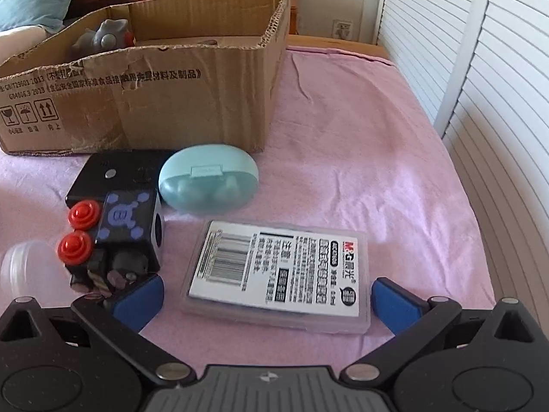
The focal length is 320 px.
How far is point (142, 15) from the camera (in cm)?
35.0
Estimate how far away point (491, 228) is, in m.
0.397
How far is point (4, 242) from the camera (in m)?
0.162
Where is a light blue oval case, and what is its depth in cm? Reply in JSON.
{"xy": [207, 184], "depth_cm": 17.5}
